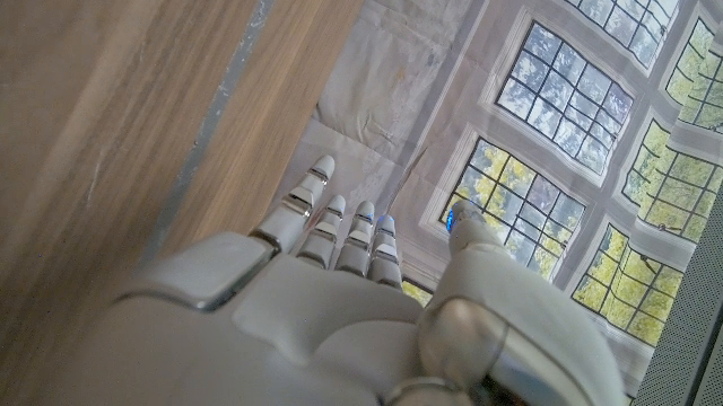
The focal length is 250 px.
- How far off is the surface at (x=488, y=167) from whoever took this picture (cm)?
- 46.8 centimetres
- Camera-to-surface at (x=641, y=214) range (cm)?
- 57.1 centimetres
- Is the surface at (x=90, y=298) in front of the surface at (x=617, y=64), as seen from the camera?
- Yes
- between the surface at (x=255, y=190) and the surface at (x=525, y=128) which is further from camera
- The surface at (x=525, y=128)
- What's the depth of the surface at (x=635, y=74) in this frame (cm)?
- 50.7 centimetres
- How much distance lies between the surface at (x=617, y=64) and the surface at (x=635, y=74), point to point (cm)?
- 4.9 centimetres
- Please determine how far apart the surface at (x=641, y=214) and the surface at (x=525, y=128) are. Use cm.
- 37.1 centimetres
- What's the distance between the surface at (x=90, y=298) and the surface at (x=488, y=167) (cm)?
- 52.3 centimetres
